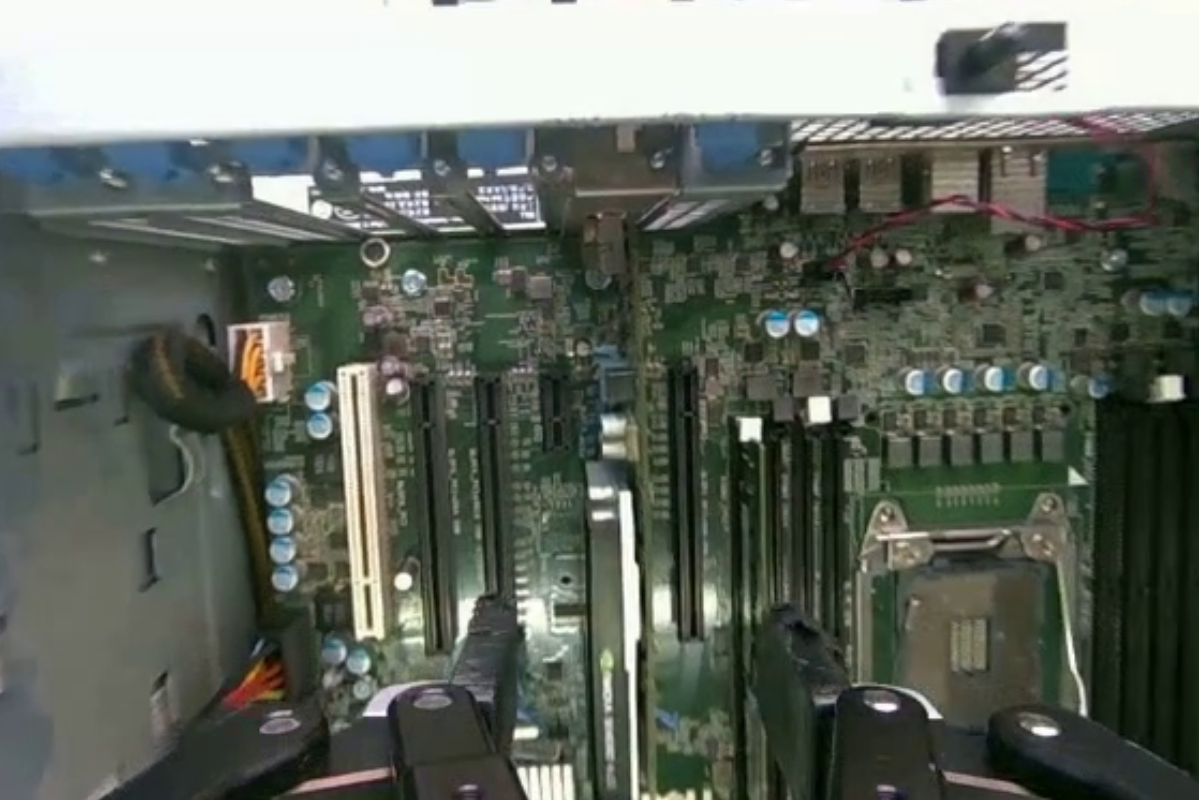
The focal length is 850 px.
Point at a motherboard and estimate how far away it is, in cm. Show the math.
Location: (820, 400)
Endpoints: (270, 552), (1100, 470)
Size in the image = √((1100 − 270)² + (552 − 470)²) = 834 px
Actual size ≈ 27.5 cm
Distance = focal length × actual size ÷ size in the image = 850 × 27.5 ÷ 834 = 28.0 cm
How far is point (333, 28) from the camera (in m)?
0.117
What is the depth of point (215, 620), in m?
0.247
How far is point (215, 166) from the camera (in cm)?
15.5
